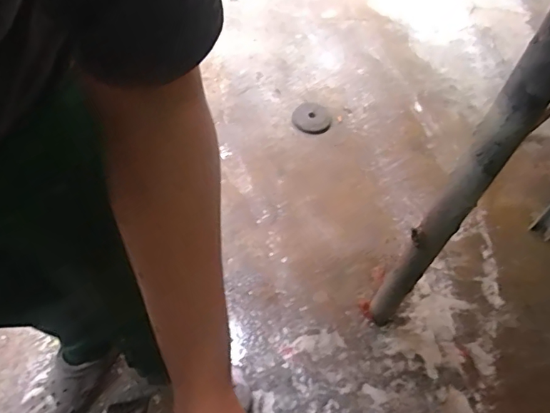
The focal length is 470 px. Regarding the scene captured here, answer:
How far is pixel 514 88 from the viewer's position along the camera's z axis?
56.1 cm

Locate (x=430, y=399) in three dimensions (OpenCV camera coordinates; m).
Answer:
(0.375, 0.454, 1.186)

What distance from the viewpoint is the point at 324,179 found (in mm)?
1559

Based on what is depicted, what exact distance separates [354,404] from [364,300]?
0.258 m

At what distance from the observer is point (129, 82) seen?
323mm

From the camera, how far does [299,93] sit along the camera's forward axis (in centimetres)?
177.9

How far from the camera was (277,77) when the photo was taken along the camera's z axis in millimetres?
1817

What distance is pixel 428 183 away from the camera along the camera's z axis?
1.555 metres

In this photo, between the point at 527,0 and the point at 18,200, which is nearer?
the point at 18,200

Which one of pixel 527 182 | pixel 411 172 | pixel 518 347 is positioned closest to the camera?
pixel 518 347

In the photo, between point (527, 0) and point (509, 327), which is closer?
point (509, 327)

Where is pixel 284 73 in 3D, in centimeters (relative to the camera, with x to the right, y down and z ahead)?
(4.4, -55.7, 188.7)

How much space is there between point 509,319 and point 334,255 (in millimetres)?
493

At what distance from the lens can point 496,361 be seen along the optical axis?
1.236m

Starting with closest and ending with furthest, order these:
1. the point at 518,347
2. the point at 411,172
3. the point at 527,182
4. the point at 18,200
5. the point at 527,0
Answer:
the point at 18,200 → the point at 518,347 → the point at 527,182 → the point at 411,172 → the point at 527,0

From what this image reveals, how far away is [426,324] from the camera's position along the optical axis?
50.69 inches

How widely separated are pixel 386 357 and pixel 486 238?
1.661 feet

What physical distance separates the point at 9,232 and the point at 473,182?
25.23 inches

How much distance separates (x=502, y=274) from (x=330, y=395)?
0.607 m

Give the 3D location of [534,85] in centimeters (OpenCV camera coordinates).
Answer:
(30.4, -14.3, 52.8)

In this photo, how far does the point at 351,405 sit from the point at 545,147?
2.996 ft

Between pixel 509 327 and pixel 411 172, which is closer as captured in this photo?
pixel 509 327

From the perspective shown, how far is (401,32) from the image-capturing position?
2.033 metres
